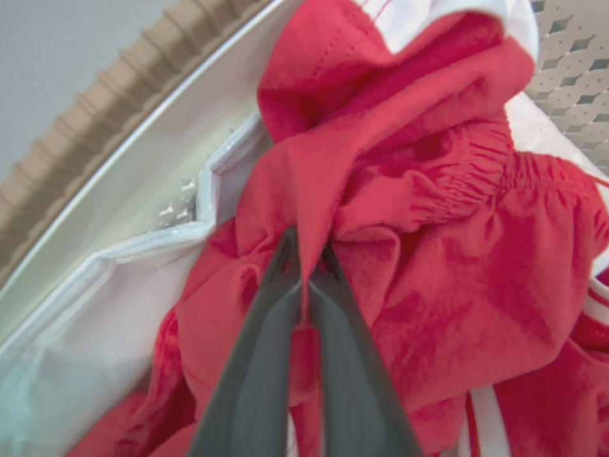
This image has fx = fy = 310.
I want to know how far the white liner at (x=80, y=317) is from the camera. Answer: 9.8 cm.
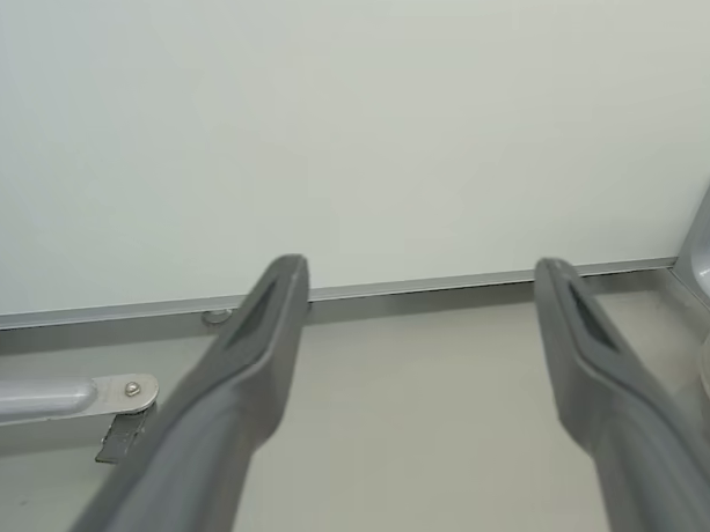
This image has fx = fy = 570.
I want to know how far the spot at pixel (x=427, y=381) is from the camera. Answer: 70.0 cm.
